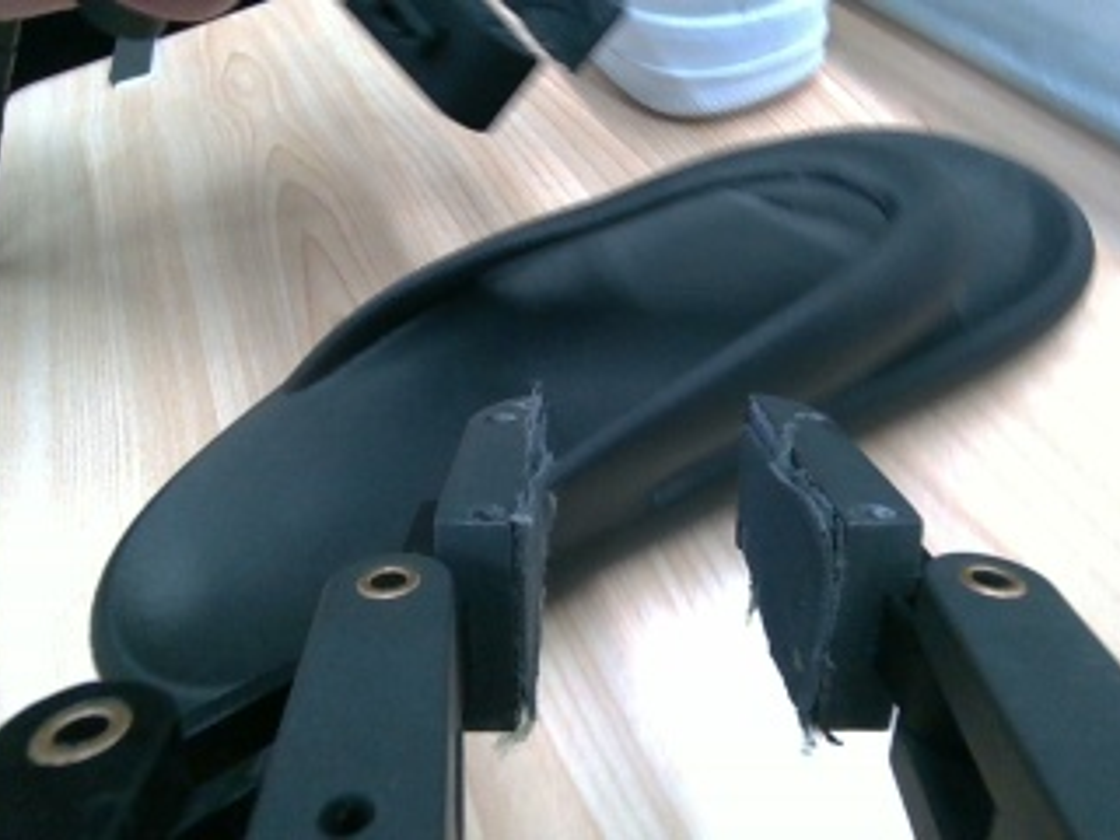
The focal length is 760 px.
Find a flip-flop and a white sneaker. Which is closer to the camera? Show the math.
Flip-flop: at (827, 271), depth: about 17.1 cm
White sneaker: at (701, 57), depth: about 27.3 cm
Comparison: 17.1 < 27.3
Answer: flip-flop
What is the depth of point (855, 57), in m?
0.307
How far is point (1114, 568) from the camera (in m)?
0.176
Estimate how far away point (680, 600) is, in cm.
18.7
